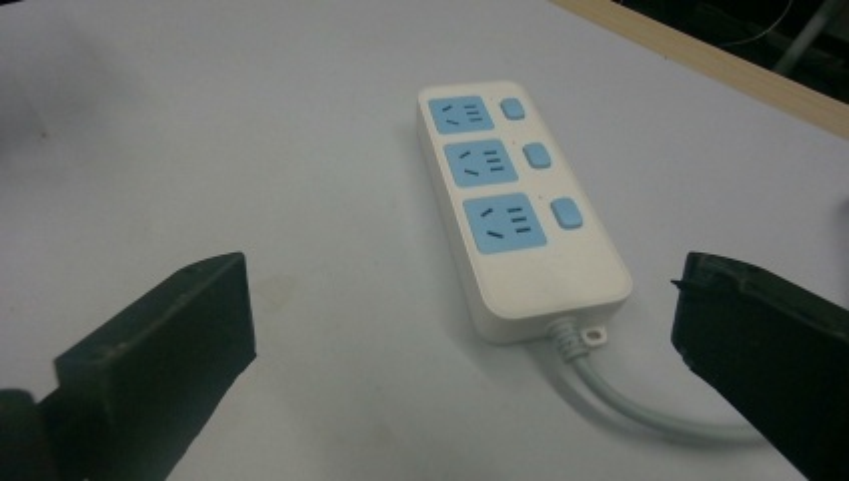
| true width of the power strip (m) | 0.073 |
| camera depth of the power strip (m) | 0.216 |
